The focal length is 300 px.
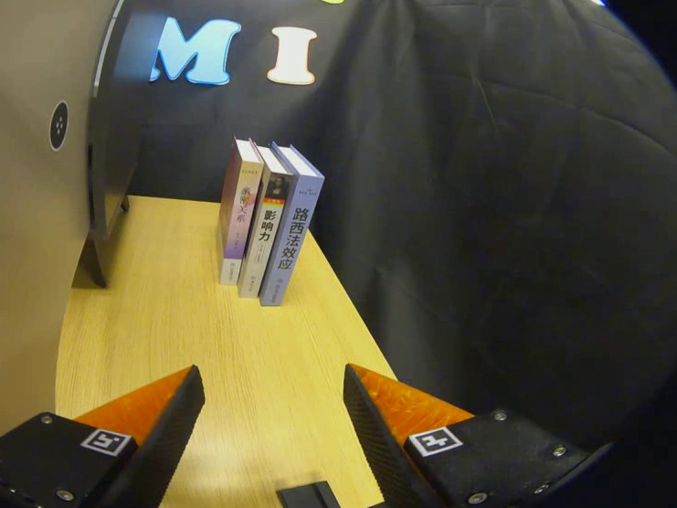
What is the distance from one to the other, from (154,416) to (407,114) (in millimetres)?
1040

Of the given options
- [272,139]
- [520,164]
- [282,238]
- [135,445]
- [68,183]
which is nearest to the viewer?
[135,445]

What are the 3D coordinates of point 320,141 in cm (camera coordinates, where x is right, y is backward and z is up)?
(-5.7, -110.1, 51.3)

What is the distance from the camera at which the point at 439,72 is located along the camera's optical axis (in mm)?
769

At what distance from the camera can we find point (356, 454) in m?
0.301

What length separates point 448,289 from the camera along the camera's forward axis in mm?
797

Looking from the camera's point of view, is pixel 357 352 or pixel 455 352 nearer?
pixel 357 352

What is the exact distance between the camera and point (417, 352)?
844 millimetres

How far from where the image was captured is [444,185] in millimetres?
801

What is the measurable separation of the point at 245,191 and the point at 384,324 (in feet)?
2.387

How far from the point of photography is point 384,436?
0.279 feet

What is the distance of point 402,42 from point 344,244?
0.950 metres

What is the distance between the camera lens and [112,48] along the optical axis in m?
0.155

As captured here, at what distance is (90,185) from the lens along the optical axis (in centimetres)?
24.4

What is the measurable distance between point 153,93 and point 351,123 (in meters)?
0.722

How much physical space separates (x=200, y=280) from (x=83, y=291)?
210 mm

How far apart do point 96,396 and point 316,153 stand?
1119mm

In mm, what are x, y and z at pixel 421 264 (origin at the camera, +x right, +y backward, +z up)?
(253, -861, -37)

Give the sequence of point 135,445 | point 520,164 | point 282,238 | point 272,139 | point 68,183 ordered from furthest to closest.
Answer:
point 272,139 > point 520,164 > point 282,238 > point 68,183 > point 135,445

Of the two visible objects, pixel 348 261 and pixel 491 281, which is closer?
pixel 491 281

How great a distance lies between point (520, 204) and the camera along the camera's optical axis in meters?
0.635

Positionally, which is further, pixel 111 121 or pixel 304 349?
pixel 304 349

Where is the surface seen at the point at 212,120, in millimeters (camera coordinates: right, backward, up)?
(-395, -805, 504)
